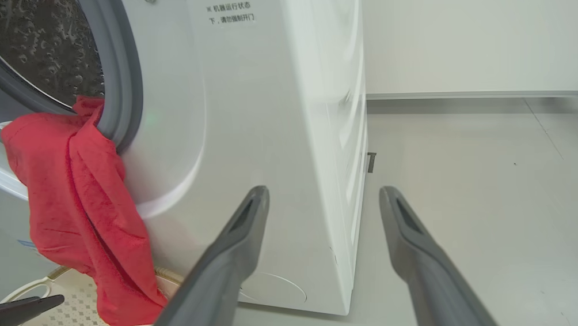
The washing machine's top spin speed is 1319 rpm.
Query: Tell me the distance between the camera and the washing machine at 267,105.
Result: 7.2 inches
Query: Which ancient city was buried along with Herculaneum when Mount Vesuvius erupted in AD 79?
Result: Pompeii
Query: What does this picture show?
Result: A red cloth hangs out of a white front-loading machine above a light-coloured basket, with two grey gripper fingers in the foreground.
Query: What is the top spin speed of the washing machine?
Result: 1319 rpm
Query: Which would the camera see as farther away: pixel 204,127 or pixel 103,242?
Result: pixel 103,242
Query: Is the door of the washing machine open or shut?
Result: open
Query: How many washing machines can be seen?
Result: one
